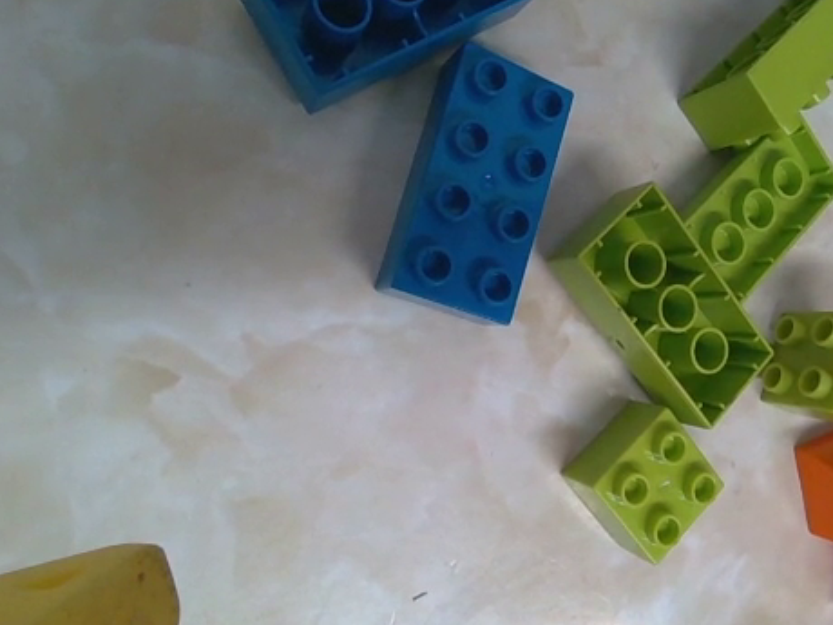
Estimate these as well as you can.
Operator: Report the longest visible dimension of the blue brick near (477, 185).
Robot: 6.4 centimeters
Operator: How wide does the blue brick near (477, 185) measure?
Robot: 3.4 centimeters
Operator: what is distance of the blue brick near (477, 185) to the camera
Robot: 17.5 centimeters
